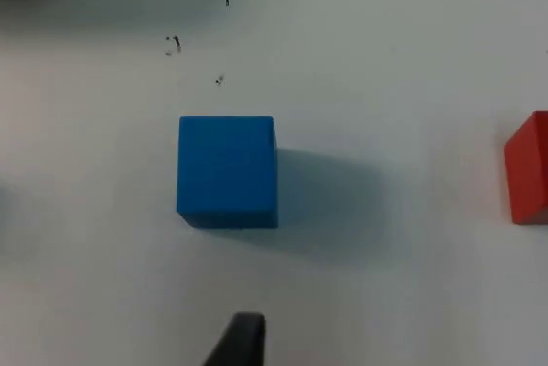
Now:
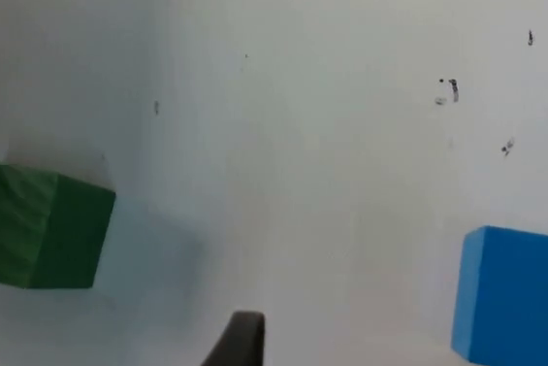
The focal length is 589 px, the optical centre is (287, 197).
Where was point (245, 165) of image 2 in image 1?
[23, 121]
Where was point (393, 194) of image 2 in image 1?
[141, 124]
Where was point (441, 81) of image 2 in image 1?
[167, 38]
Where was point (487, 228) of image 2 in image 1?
[185, 118]
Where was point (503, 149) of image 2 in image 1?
[217, 80]
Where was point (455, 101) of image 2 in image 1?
[179, 52]
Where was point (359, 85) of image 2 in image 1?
[107, 49]
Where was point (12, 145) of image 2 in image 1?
out of view
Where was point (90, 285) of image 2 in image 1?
out of view
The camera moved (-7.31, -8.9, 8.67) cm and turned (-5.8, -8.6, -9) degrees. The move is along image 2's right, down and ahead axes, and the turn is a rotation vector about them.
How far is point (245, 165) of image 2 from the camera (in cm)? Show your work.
Match in image 1: (23, 121)
Lens distortion: small
With the camera's turn undone = (23, 121) rotated by (5.8, 8.6, 9) degrees = (138, 32)
Disparity in y = 32 - 165 = -133 px
Pixels from centre = 32 - 197 = -165 px
Depth = (focal length * move down - pixels from centre * move ahead) / disparity = (589 * (-8.9) - (-165) * 8.67) / (-133) = (-5242.1 - (-1430.55)) / (-133) = -3811.55 / (-133) = 28.7 cm
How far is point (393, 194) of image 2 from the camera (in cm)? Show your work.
Match in image 1: (141, 124)
Lens distortion: small
With the camera's turn undone = (141, 124) rotated by (5.8, 8.6, 9) degrees = (248, 50)
Disparity in x = 248 - 393 = -145 px
Pixels from centre = 248 - 287 = -39 px
Depth = (focal length * move right - pixels from centre * move ahead) / disparity = (589 * (-7.31) - (-39) * 8.67) / (-145) = (-4305.59 - (-338.13)) / (-145) = -3967.46 / (-145) = 27.4 cm
